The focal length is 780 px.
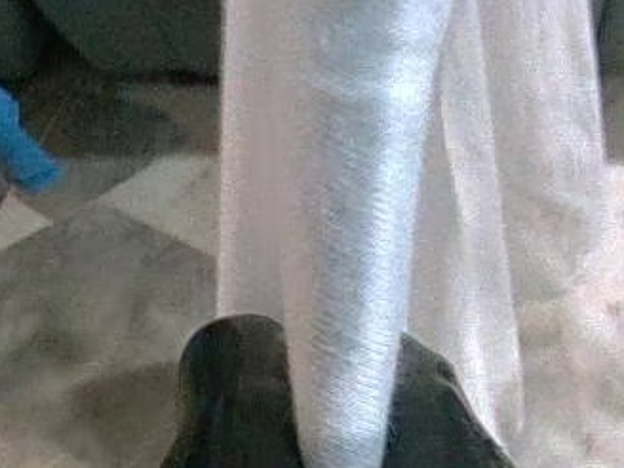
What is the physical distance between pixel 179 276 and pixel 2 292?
0.249 metres

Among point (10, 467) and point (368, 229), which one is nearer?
point (368, 229)

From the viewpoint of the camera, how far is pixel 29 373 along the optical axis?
36.46 inches

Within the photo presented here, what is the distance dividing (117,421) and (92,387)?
57 mm

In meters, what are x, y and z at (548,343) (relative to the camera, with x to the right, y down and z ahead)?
(0.256, 0.120, 0.853)

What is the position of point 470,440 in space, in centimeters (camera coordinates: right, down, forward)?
(1.3, 1.7, 6.4)

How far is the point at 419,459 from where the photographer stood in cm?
6.2

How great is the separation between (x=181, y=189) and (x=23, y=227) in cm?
23.0

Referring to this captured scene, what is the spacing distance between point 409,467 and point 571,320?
852 mm

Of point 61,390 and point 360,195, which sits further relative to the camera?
point 61,390

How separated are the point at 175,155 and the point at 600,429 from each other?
632 mm

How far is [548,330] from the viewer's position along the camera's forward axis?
862 mm

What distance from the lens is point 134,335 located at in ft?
3.037

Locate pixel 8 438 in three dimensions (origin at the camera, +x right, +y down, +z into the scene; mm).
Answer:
(-363, 244, 887)

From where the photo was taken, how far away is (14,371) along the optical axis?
93.2cm

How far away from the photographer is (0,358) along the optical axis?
0.945 m

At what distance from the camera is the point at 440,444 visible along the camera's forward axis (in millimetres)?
63

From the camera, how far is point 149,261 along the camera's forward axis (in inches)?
38.57

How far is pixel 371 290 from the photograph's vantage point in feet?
0.200

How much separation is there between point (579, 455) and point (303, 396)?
0.794m
